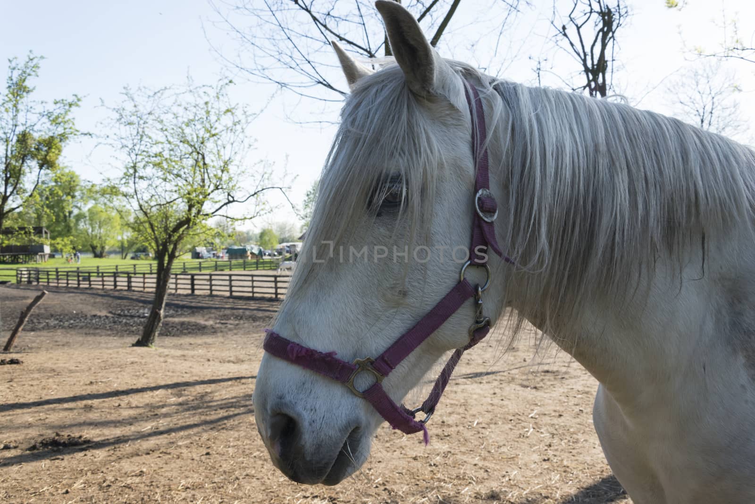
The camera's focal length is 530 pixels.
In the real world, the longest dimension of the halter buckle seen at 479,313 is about 7.2 cm.
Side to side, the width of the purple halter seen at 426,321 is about 26.3 cm.
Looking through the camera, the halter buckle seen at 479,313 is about 68.3 cm away.
